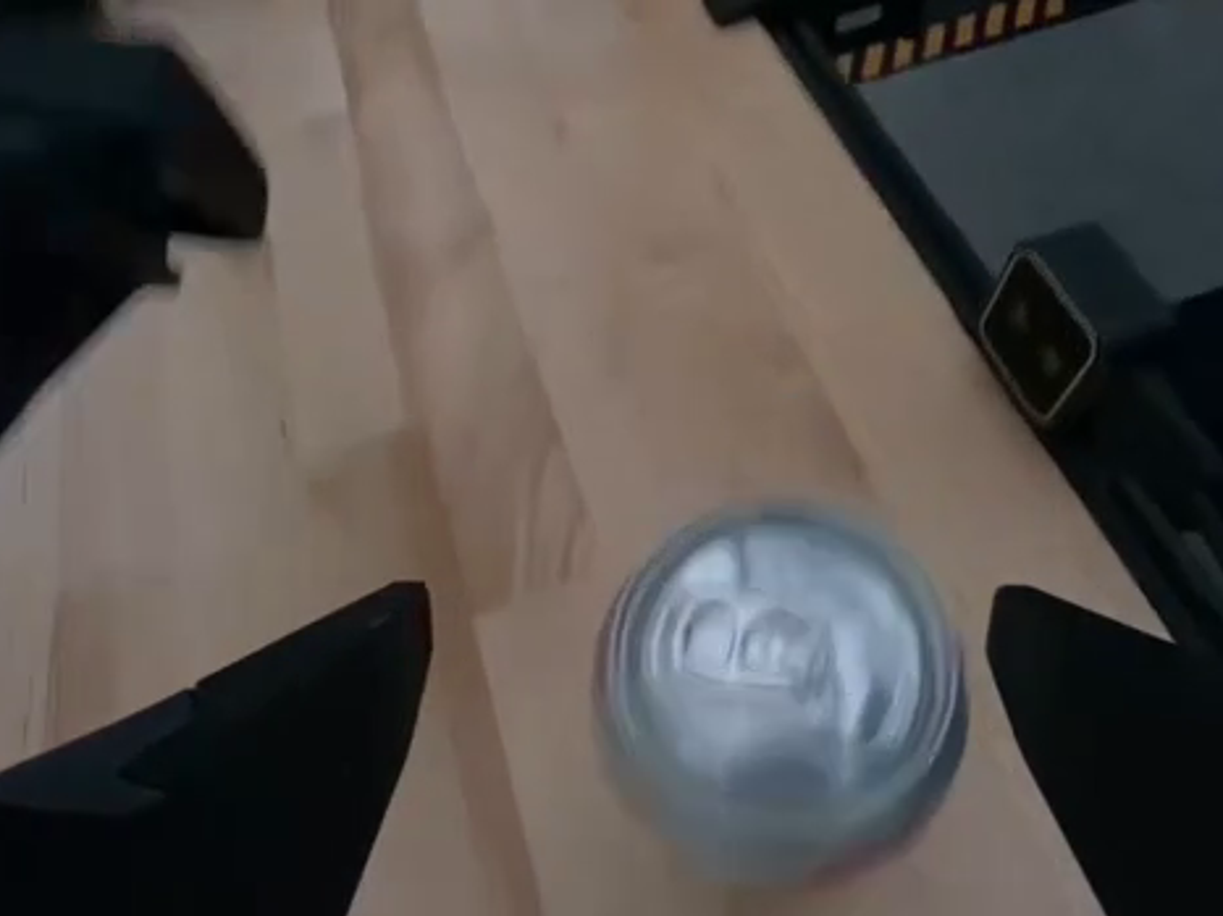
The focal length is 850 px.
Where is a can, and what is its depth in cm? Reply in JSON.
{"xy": [778, 657], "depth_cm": 13.6}
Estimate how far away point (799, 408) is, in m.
0.301
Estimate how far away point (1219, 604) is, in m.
0.248
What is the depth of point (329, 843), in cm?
8.0
